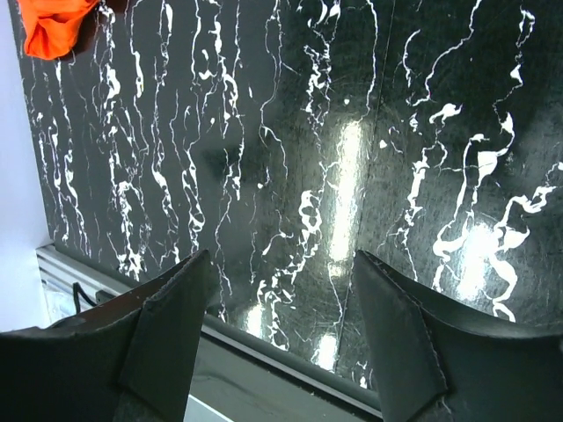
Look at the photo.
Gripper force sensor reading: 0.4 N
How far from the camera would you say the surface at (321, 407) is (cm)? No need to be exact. I'd say 41 cm.
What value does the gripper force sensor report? 0.4 N
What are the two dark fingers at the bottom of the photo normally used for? They are normally used for grasping and holding objects.
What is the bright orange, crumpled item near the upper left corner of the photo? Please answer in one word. Cloth
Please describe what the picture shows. The picture shows a glossy black surface with white marble-like veins reflecting overhead lights, with a crumpled orange item at the upper left and two dark gripper fingers at the bottom.
